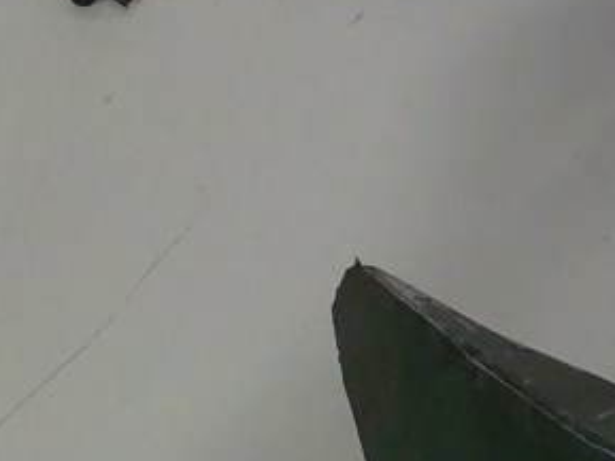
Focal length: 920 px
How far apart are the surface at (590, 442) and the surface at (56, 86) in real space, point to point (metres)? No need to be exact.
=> 0.35
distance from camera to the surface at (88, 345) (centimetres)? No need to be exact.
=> 38
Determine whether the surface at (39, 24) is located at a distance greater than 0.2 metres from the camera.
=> yes
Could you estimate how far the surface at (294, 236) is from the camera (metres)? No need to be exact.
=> 0.42
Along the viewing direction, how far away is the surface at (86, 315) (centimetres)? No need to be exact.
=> 38
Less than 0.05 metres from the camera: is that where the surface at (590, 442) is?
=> no
